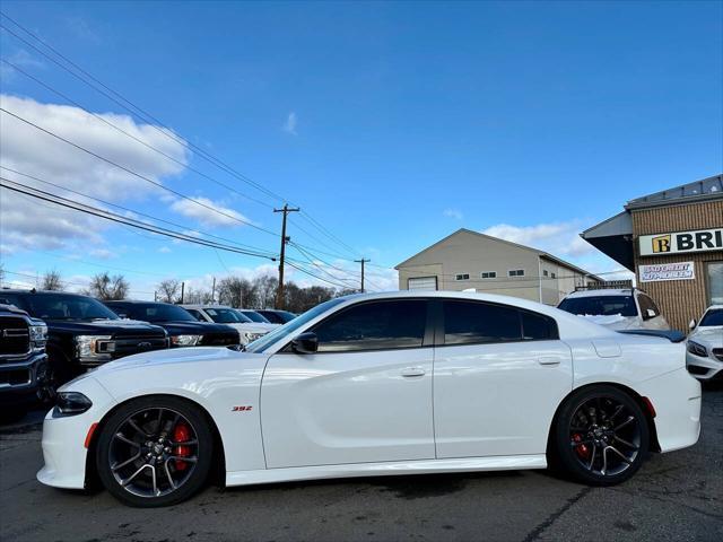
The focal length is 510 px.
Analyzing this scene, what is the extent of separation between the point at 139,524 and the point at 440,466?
2001mm

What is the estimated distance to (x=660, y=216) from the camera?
1606 cm

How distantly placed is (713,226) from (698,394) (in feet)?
45.8

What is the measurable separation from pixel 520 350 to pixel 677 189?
1603 centimetres

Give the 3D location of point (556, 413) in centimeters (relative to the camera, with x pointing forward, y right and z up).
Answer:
(383, 145, -107)

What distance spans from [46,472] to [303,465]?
178cm

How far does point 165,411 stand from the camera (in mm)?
3572

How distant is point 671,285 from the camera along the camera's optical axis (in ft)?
52.6

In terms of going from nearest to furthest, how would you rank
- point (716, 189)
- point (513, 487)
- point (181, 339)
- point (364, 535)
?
point (364, 535) → point (513, 487) → point (181, 339) → point (716, 189)

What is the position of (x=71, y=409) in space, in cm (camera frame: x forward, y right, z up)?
(353, -200, -95)

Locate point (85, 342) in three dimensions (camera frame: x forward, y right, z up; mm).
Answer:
(7562, -4073, -1058)

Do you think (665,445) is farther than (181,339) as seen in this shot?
No

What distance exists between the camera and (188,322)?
10797 mm

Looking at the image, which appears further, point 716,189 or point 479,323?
point 716,189

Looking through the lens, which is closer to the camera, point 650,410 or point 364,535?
point 364,535

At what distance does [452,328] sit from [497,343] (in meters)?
0.36

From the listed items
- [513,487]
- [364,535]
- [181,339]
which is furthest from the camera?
[181,339]

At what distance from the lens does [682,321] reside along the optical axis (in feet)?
52.2

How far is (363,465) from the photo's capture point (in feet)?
11.7

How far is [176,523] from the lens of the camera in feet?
10.6

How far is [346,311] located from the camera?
154 inches

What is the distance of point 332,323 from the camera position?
12.6 feet

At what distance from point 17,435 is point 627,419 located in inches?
253
